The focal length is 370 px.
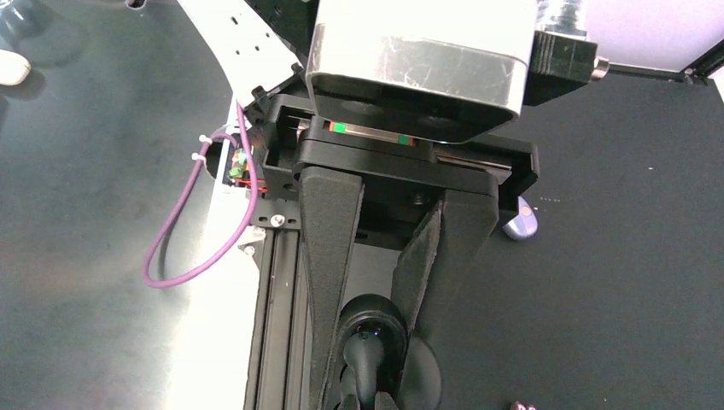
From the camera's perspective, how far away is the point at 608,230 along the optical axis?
52.3 centimetres

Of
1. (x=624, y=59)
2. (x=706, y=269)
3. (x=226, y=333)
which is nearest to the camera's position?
(x=226, y=333)

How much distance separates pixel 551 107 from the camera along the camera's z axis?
597mm

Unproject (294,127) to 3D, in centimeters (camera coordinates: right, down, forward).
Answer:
(-2.4, -3.0, 13.9)

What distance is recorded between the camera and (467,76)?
6.9cm

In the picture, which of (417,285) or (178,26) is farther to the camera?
(178,26)

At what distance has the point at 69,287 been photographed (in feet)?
1.312

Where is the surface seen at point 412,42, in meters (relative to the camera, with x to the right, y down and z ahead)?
(0.010, -0.030, 0.068)

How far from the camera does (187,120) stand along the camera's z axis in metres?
0.497

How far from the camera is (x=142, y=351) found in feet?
1.265

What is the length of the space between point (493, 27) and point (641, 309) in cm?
56.9

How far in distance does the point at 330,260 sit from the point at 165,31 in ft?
1.907

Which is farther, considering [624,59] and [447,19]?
[624,59]

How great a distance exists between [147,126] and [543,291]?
22.08 inches

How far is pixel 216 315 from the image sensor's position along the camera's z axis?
408 millimetres

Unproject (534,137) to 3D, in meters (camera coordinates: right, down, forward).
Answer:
(0.272, -0.105, 0.567)

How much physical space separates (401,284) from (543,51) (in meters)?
0.096

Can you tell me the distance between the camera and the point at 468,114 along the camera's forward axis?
0.254ft

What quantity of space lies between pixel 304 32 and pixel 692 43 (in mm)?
825

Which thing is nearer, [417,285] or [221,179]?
[417,285]

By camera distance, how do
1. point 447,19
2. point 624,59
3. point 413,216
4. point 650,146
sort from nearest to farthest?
point 447,19 → point 413,216 → point 650,146 → point 624,59

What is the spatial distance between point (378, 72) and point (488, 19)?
23mm

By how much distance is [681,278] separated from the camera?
50.9 centimetres
